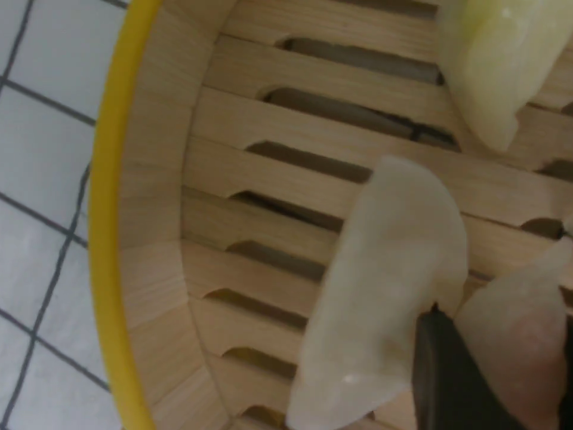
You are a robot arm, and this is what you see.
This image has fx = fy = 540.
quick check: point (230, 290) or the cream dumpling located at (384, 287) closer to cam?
cream dumpling located at (384, 287)
